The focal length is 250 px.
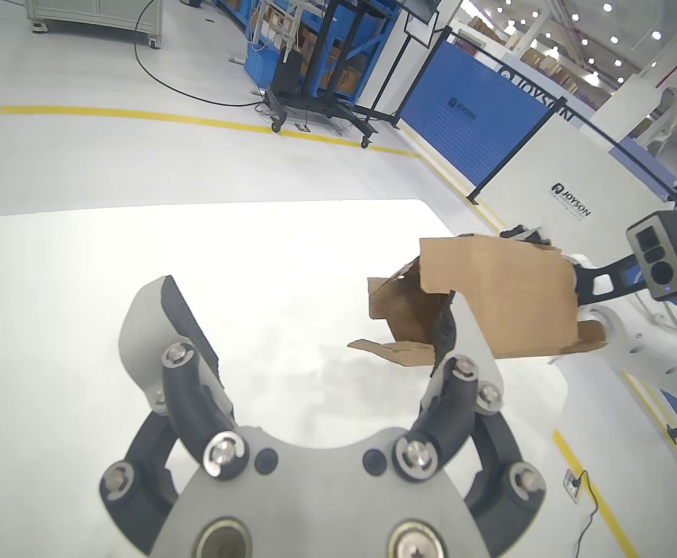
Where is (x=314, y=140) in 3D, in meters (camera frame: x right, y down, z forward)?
(-0.082, -1.197, 2.116)

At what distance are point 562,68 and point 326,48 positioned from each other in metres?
3.170

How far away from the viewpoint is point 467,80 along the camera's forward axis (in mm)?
2652

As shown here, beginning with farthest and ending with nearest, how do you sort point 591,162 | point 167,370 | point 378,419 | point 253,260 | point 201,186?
1. point 591,162
2. point 201,186
3. point 253,260
4. point 378,419
5. point 167,370

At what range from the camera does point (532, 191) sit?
2457 millimetres

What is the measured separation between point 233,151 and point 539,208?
9.403 feet

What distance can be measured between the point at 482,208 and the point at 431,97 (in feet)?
4.921

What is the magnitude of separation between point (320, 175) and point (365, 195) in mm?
372

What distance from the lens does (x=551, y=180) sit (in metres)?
2.323

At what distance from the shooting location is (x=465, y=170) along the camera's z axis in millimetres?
2871

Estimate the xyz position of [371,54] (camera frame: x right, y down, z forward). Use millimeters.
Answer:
(490, -2359, 2509)

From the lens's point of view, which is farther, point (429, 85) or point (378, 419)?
point (429, 85)

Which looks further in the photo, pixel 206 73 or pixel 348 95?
pixel 348 95

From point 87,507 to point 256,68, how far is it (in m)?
3.141

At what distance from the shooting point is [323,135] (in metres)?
2.269

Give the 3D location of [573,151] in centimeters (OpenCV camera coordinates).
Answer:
(228.9, -120.4, 215.6)

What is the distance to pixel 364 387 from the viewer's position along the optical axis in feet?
1.064

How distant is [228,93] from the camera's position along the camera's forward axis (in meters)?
2.040

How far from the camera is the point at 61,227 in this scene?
10.45 inches

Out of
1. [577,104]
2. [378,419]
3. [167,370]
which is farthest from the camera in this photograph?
[577,104]

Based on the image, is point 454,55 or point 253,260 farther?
point 454,55

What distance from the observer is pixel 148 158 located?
1252mm

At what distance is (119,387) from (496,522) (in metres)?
0.278
